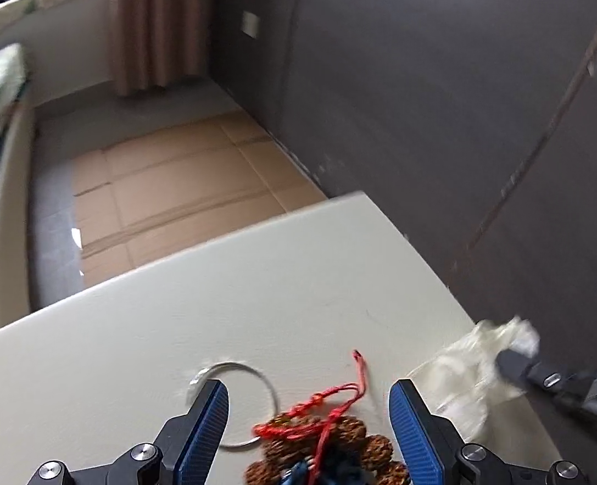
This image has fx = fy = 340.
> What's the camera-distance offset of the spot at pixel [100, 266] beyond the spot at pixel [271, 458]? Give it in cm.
Approx. 59.0 cm
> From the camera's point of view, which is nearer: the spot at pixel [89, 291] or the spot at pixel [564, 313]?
The spot at pixel [89, 291]
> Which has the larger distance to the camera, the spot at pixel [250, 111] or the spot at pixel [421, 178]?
The spot at pixel [250, 111]
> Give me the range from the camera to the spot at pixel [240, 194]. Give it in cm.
Approx. 93.1 cm
